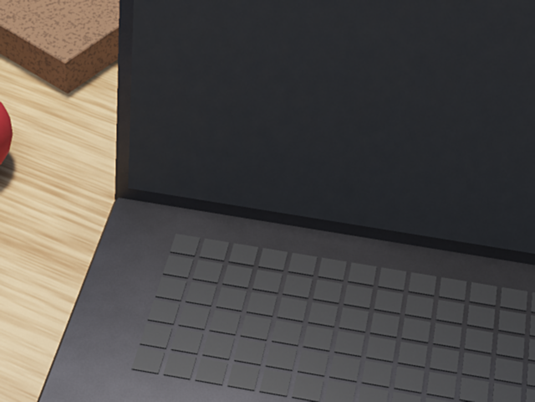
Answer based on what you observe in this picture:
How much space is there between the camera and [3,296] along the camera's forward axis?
0.819 m

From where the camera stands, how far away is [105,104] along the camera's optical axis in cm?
95.1

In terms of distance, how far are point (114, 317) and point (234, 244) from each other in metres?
0.095

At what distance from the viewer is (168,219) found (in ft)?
2.805

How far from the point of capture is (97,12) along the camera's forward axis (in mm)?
977

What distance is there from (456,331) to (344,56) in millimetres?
178

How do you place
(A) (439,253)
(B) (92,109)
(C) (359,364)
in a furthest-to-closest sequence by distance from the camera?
(B) (92,109) → (A) (439,253) → (C) (359,364)

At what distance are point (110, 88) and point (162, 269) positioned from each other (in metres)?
0.194

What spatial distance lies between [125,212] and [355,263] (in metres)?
0.154

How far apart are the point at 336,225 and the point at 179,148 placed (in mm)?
113

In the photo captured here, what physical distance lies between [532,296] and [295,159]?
17.1 cm

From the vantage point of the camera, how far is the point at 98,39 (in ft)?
3.134

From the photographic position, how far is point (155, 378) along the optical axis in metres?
0.764

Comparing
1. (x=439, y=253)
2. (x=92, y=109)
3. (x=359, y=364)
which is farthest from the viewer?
(x=92, y=109)

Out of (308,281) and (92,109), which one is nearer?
(308,281)

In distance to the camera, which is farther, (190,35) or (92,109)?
(92,109)

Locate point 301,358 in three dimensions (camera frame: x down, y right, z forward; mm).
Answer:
(93, 20, 777)

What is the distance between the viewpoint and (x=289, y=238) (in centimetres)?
84.7

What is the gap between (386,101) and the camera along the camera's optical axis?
798 mm

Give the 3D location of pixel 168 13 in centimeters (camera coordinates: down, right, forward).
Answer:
(-11.3, -6.0, 79.3)

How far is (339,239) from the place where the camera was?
0.848 meters

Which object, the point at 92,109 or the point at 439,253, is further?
the point at 92,109

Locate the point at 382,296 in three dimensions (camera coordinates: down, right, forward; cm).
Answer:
(5.9, 7.1, 81.4)
